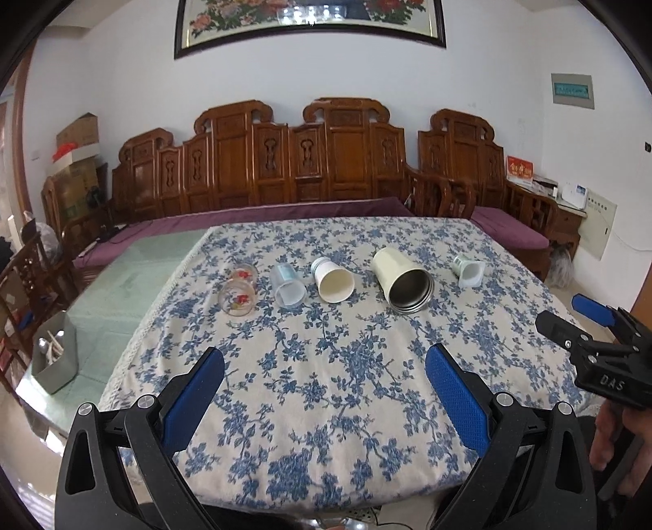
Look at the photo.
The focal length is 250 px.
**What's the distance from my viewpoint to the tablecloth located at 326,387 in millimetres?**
about 319 mm

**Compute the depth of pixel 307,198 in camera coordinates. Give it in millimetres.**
about 1438 mm

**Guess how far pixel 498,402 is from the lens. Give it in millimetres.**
about 63 mm

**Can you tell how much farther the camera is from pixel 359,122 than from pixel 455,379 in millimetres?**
about 1209 mm

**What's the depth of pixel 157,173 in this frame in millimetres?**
about 1329 mm

